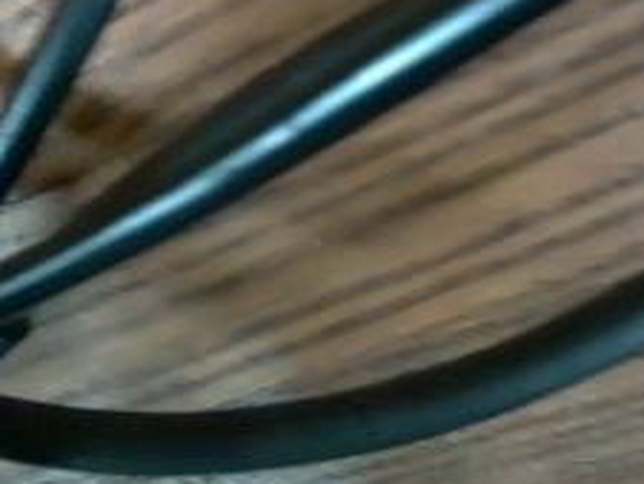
The surface at (608, 456) sits 9 cm from the camera.
The distance of the surface at (155, 18) from the surface at (304, 224) is about 2 cm.
The real-world distance between the surface at (190, 41) and the surface at (485, 439) is approximately 4 cm.
Relative to the camera, the surface at (304, 224) sits at a depth of 8 cm.
A straight line from the surface at (233, 50) to the surface at (488, 170) would be 2 cm long.
In camera coordinates, the surface at (190, 41) has a depth of 8 cm.
In this image, the depth of the surface at (485, 439) is roughly 9 cm.
From the viewpoint of this photo, the surface at (488, 170) is 8 cm away.
